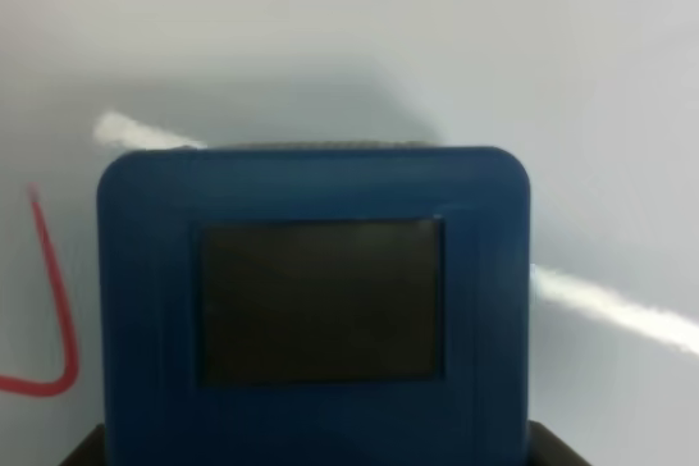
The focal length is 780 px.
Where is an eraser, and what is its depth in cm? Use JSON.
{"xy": [314, 383], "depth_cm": 9.4}
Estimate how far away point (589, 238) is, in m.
0.15
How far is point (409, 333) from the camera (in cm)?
9.5
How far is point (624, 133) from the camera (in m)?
0.15
